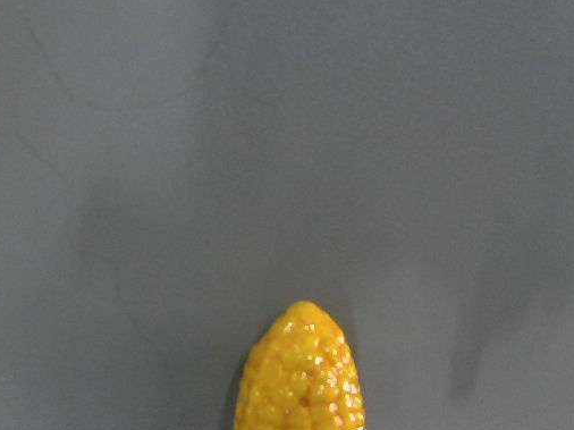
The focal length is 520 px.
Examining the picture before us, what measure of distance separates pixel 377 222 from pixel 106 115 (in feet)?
0.289

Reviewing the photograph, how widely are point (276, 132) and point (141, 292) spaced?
0.218ft

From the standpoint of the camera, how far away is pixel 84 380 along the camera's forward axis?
17.3 cm

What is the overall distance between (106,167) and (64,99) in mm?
22

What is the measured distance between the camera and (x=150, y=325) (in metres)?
0.168

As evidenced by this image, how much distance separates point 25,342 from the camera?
0.169m

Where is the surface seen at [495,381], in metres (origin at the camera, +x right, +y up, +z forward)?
(0.072, -0.057, 0.180)

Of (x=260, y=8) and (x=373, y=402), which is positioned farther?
(x=373, y=402)

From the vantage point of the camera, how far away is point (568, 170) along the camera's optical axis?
0.543 ft

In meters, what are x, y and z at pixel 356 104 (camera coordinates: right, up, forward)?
(0.021, 0.033, 0.157)

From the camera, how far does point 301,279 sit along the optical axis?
16.7cm

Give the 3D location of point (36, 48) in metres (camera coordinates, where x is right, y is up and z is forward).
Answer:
(-0.071, 0.047, 0.148)

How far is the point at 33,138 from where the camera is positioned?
0.153m

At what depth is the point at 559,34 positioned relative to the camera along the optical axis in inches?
6.14

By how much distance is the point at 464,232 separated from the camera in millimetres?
168

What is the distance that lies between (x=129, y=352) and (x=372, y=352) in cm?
8.1

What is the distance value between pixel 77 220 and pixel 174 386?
6.3 centimetres

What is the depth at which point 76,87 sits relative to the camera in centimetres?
15.1

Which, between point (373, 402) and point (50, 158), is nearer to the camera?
point (50, 158)

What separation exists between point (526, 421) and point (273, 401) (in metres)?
0.097
